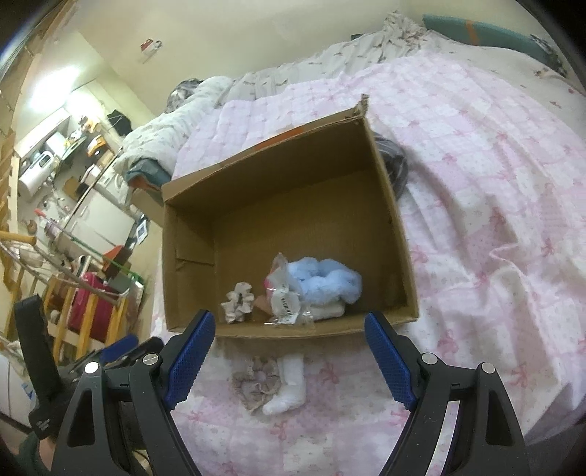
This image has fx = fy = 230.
[request] From where this photo was taken, how far away is the spot at pixel (145, 327)? Tell me briefly.
[reply] The estimated depth of the spot at pixel (145, 327) from the camera is 1.210 meters.
[request] Along the viewing direction, how far away is the spot at pixel (190, 374)? Tell me briefly.
[reply] The spot at pixel (190, 374) lies at roughly 0.079 meters from the camera.
[request] how far away is the spot at pixel (224, 315) from the spot at pixel (145, 327)
Tell me briefly.
[reply] Straight-line distance, the spot at pixel (145, 327) to the spot at pixel (224, 315): 1.300 meters.
[request] how far between the spot at pixel (190, 374) and the spot at pixel (430, 204)
Tell me briefly.
[reply] The spot at pixel (190, 374) and the spot at pixel (430, 204) are 0.313 meters apart.
[request] Does the camera see the spot at pixel (224, 315) at a greater distance than the spot at pixel (138, 176)?
[reply] No
